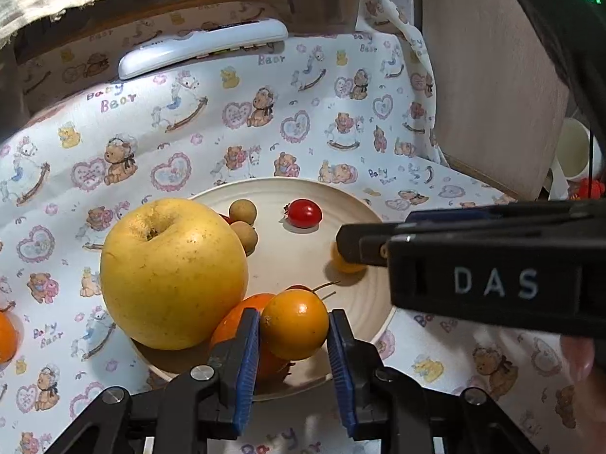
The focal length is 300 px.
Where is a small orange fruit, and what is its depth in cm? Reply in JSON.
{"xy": [295, 319], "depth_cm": 10.7}
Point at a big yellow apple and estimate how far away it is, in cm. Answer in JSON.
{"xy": [174, 267], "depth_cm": 12.7}
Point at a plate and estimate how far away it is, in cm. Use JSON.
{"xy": [290, 256], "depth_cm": 22.7}
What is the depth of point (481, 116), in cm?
28.6
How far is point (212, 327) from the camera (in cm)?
14.5
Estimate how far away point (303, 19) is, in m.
0.265
